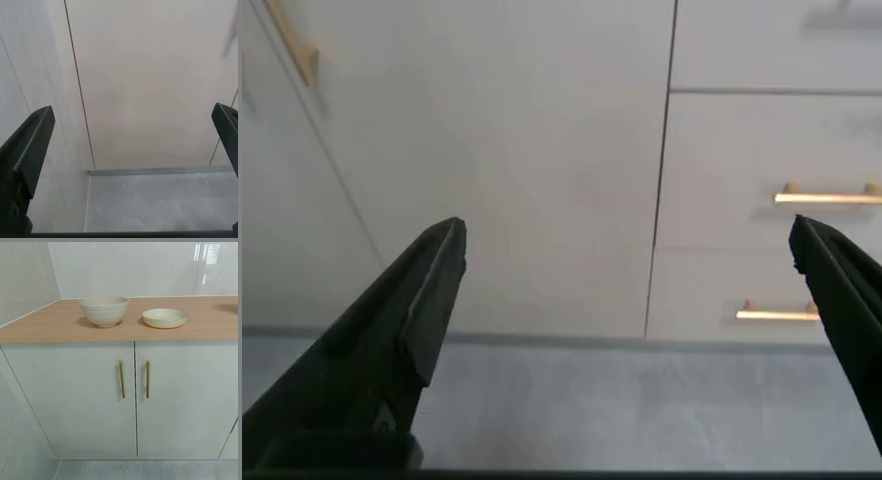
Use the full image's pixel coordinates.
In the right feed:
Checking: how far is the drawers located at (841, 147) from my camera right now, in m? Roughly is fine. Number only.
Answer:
0.53
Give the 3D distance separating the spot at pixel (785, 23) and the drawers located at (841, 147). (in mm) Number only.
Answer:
199
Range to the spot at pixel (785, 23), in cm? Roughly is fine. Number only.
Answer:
42
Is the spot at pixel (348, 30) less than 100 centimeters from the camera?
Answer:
yes
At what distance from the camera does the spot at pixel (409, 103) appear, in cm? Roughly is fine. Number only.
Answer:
53
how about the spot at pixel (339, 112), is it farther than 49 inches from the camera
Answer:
no
